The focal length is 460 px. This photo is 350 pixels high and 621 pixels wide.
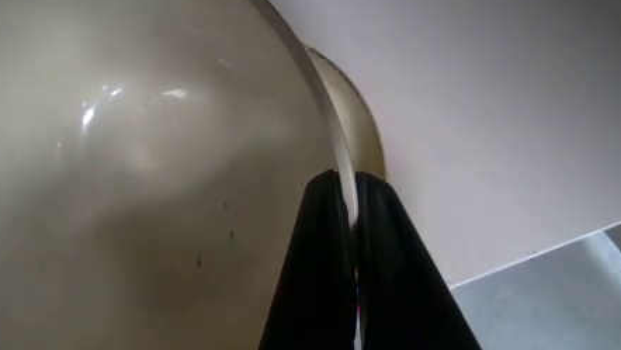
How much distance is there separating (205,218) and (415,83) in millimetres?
109

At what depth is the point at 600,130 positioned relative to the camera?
0.586 feet

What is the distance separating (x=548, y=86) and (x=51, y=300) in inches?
8.32

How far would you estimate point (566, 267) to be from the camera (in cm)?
53.9

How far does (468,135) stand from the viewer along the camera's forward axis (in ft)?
0.64

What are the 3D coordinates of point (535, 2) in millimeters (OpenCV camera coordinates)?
(95, -73, 198)

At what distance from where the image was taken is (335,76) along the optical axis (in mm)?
217

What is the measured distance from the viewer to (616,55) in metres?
0.18

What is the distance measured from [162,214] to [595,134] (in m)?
0.18

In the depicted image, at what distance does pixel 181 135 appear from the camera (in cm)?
18.9

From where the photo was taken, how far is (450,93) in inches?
7.99

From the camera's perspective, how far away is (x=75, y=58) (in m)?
0.17

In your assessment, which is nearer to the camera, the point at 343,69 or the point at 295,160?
the point at 295,160

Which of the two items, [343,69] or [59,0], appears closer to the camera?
[59,0]

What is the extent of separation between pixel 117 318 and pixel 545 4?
0.706 ft

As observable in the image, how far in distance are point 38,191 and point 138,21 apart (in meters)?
0.08

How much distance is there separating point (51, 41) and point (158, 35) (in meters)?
0.04

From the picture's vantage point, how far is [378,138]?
208 millimetres

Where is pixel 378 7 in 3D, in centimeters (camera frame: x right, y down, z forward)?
(3.2, -7.9, 22.1)

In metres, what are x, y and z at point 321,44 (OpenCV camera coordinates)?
(0.005, -0.063, 0.226)
